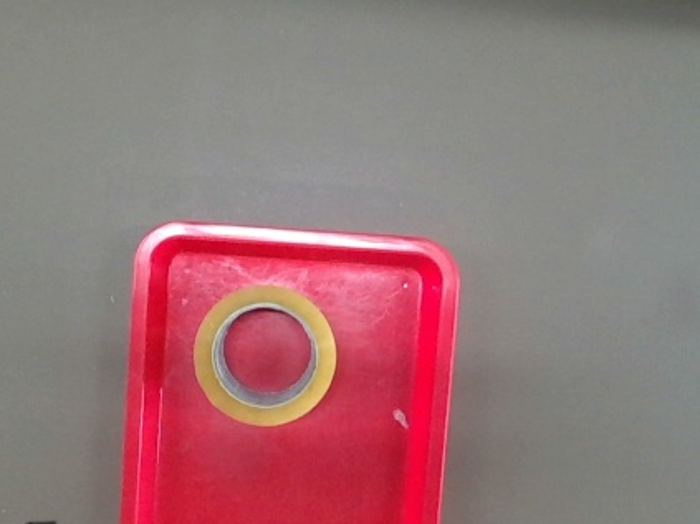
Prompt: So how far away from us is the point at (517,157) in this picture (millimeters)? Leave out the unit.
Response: 569

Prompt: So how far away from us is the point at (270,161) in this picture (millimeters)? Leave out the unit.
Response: 550

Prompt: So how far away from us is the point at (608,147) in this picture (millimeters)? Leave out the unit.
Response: 577

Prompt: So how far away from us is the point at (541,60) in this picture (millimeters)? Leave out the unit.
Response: 573

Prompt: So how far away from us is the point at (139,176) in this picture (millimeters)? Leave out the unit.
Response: 539

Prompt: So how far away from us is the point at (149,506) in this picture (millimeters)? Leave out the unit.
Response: 520

